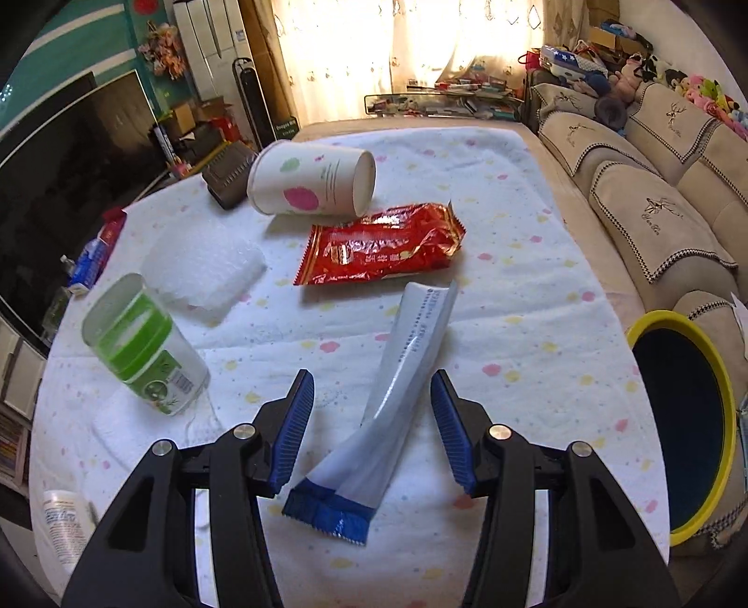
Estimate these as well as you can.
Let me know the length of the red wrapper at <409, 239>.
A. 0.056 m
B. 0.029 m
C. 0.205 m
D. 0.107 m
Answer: D. 0.107 m
